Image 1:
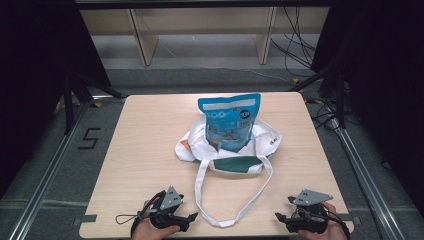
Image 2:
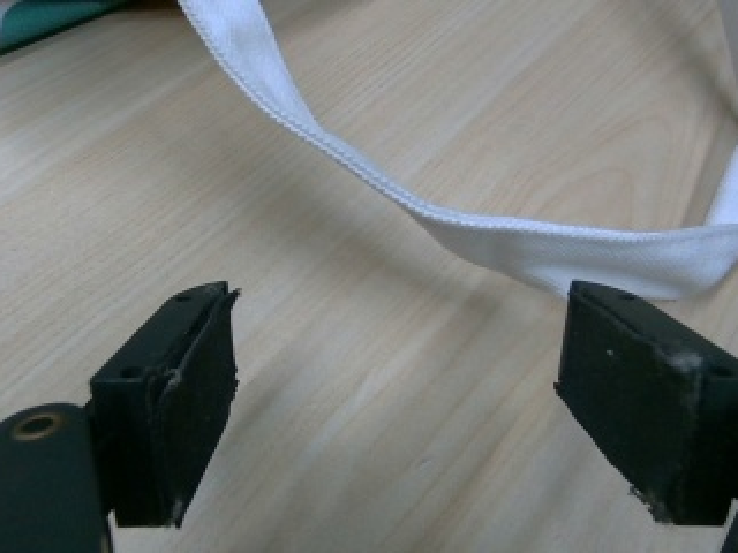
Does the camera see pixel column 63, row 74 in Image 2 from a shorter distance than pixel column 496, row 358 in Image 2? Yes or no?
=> No.
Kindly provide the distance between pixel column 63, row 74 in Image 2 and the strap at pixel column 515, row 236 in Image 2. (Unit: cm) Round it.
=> Around 15 cm.
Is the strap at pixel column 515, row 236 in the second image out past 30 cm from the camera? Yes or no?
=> No.
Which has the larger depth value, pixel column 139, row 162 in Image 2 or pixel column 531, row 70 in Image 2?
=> Pixel column 531, row 70 in Image 2.
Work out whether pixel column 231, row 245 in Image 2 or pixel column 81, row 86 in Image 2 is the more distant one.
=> Pixel column 81, row 86 in Image 2.
